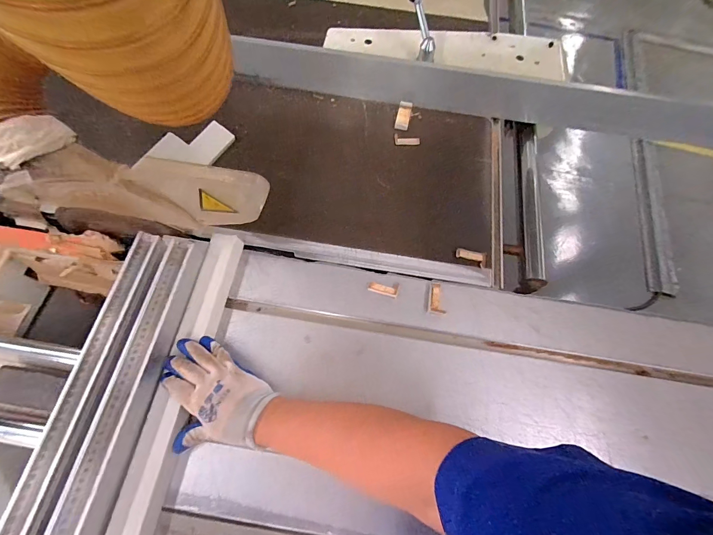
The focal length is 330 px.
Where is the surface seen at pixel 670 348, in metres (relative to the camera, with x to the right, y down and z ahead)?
(0.521, 0.135, 0.553)

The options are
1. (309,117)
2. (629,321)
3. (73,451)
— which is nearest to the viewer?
(73,451)

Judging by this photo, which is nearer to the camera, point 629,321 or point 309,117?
point 629,321

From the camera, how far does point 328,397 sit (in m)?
0.496

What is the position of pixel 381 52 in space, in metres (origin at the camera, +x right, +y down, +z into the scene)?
(0.055, -0.473, 0.733)

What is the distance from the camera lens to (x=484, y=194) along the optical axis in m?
0.644

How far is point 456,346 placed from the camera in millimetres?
535

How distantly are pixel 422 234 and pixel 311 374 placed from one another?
305 millimetres

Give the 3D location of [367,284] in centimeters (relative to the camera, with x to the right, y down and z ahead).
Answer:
(1.8, 2.8, 56.1)

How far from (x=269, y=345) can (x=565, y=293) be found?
1.989 meters

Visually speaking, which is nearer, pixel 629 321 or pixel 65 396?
pixel 65 396

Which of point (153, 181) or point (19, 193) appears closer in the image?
point (153, 181)

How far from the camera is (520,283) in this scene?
651mm

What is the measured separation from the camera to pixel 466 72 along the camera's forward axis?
2.183 ft

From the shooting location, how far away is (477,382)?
0.517 m

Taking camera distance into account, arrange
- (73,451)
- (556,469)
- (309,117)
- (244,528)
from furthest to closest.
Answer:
1. (309,117)
2. (244,528)
3. (73,451)
4. (556,469)

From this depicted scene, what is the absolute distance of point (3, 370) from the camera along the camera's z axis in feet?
1.873

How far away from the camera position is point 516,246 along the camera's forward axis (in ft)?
2.186

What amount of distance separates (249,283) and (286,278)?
0.199ft

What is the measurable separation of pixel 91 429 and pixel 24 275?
1.866 feet

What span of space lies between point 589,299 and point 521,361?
1654mm

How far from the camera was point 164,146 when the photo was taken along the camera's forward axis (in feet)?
2.084

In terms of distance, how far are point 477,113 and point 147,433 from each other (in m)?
0.829
